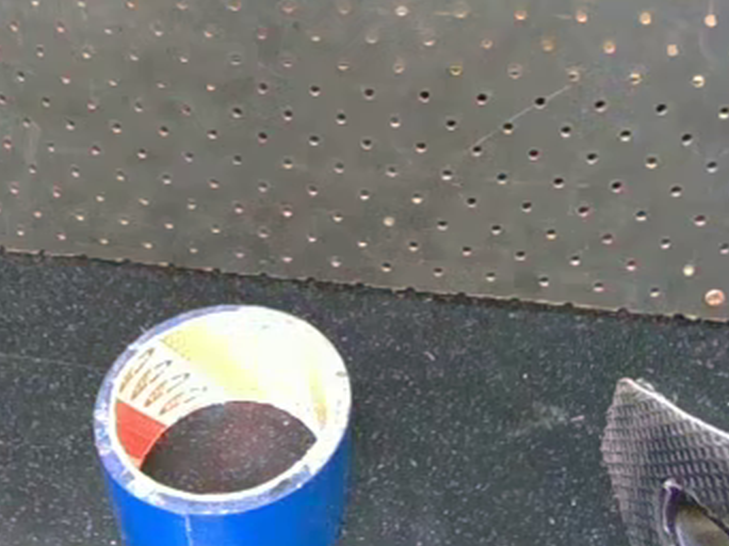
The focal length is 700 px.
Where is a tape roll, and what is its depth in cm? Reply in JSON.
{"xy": [233, 355], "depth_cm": 29.1}
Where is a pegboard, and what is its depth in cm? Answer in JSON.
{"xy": [536, 54], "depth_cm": 30.8}
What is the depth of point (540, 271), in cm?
34.6
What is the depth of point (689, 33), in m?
0.29
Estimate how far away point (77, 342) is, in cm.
34.1
